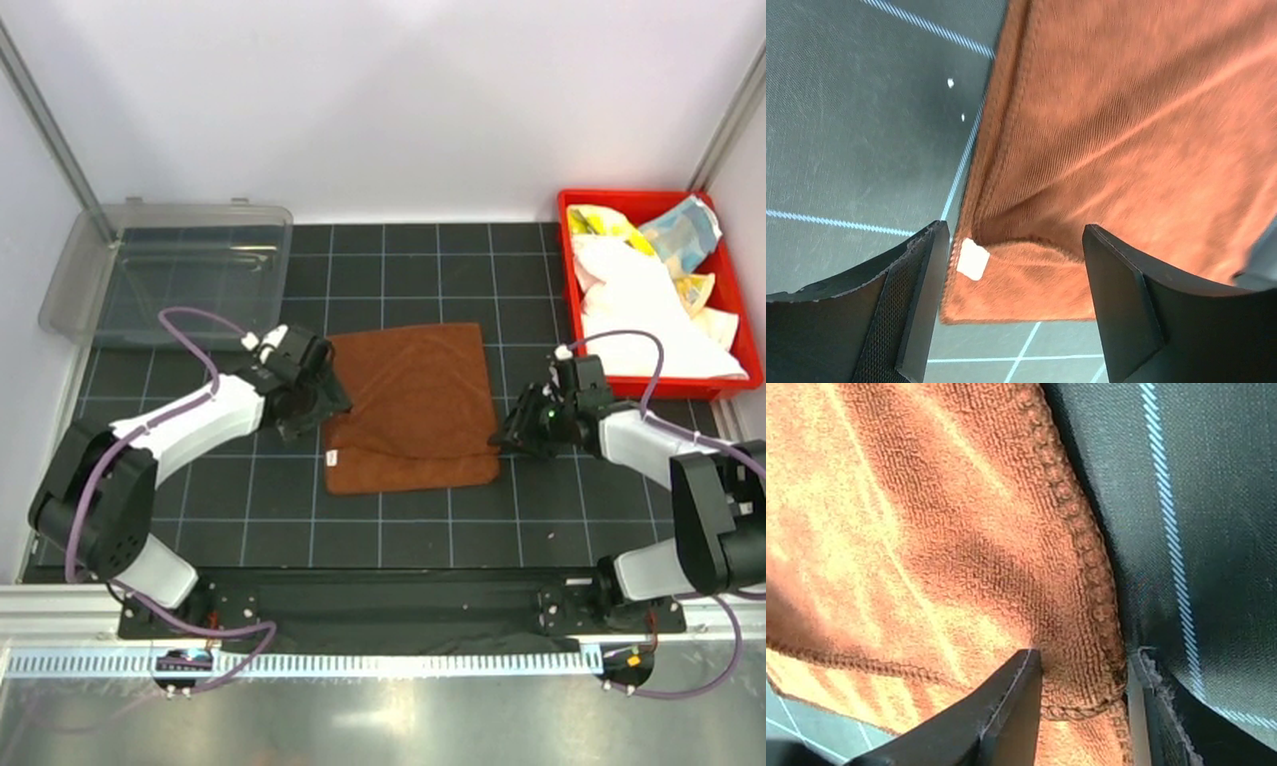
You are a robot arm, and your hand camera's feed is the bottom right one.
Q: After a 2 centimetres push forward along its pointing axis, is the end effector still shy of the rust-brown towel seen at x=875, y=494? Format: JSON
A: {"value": true}
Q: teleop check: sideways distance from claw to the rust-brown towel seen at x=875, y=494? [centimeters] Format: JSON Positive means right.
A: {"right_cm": -6.5}
